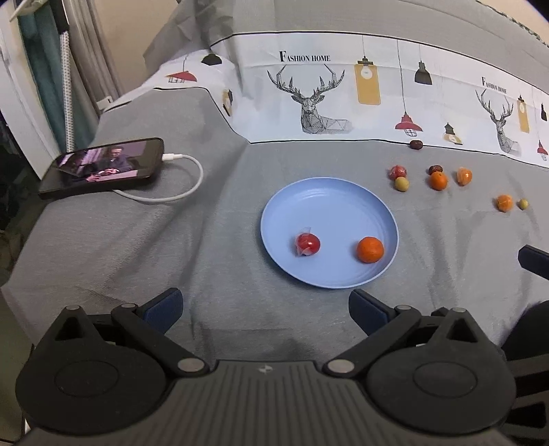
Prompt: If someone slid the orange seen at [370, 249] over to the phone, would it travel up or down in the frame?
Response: Up.

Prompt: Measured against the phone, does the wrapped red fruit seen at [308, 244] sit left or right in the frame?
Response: Right.

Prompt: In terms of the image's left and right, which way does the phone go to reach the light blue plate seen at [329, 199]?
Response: Right.

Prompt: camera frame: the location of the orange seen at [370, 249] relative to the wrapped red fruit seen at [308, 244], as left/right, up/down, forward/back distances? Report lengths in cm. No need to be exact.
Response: 8 cm to the right, then 1 cm down, then 1 cm back.

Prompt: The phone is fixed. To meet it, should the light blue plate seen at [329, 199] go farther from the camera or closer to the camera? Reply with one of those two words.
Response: Closer.

